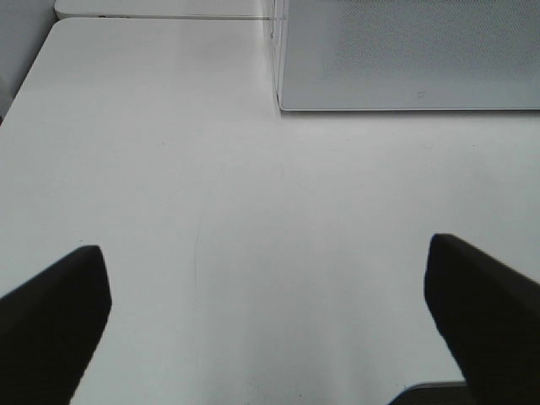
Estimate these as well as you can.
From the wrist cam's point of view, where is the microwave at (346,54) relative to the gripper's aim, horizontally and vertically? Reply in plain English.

Move the gripper 93mm right and 42mm up.

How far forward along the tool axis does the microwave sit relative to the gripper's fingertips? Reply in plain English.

Approximately 389mm.

